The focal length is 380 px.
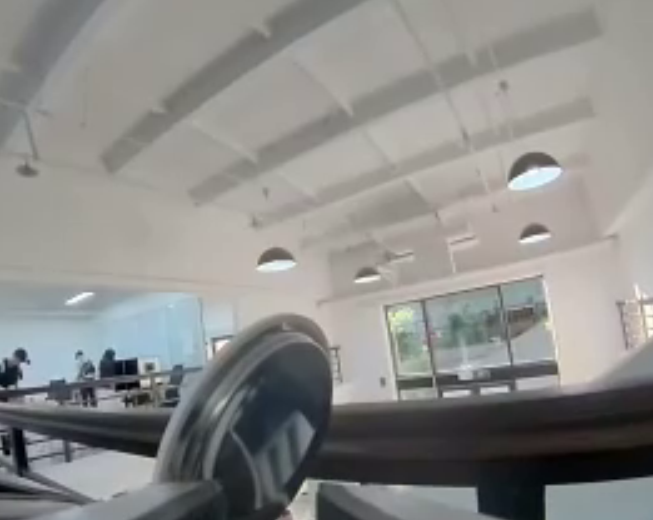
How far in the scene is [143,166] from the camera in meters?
4.466

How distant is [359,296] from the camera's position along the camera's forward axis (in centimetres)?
635.7

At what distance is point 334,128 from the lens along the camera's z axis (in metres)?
4.509

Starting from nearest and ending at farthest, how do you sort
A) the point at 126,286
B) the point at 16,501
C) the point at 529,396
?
the point at 16,501 → the point at 529,396 → the point at 126,286

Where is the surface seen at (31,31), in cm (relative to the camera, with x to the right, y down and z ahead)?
(-221.6, -188.2, 218.9)

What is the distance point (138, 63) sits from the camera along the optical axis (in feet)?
9.943

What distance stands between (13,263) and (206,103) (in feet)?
8.907

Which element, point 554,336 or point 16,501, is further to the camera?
point 554,336

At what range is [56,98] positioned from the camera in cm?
297.3

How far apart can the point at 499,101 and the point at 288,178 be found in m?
2.981

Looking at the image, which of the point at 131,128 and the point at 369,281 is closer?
the point at 131,128

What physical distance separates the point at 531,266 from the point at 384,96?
339.2 cm

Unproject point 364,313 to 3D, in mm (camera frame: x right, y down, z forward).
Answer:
(628, 878, 6162)

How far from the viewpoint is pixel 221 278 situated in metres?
5.558

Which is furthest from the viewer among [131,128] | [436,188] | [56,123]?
[436,188]

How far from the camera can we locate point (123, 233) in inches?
175.52

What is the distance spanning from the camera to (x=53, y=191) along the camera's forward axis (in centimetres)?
375.9

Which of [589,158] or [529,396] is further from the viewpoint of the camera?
[589,158]

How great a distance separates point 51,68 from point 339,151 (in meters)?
3.555

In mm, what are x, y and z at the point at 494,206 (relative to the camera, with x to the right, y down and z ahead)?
(2699, -887, 5930)

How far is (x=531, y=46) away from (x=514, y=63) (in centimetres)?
27.4

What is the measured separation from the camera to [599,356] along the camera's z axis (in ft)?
16.119

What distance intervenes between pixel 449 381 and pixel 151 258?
4.811 meters
